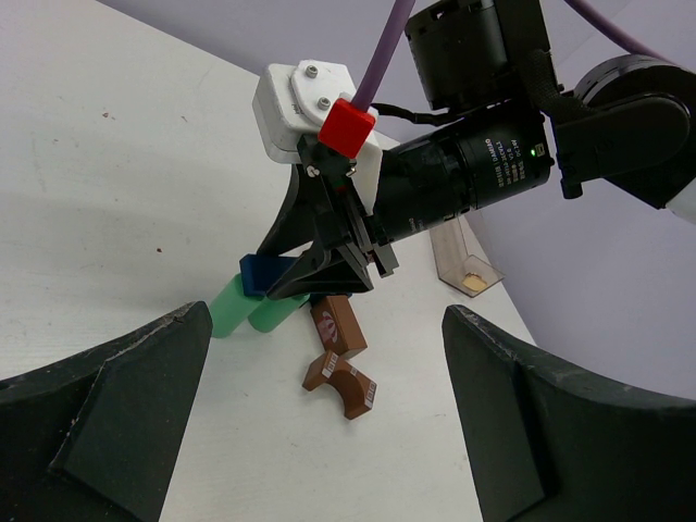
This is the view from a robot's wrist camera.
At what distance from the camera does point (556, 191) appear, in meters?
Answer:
0.814 m
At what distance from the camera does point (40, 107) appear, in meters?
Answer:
0.376 m
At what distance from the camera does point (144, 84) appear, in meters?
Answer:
0.481 m
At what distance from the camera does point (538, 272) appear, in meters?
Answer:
0.821 m
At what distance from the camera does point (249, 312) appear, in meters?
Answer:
0.338 m
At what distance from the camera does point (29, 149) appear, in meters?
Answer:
0.347 m
